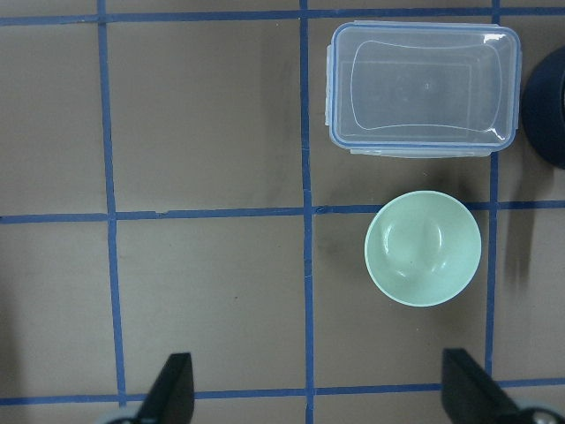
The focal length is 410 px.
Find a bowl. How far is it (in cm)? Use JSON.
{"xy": [422, 240], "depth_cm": 52.0}
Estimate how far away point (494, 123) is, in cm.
43.8
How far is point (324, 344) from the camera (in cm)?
53.3
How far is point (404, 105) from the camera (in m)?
0.441
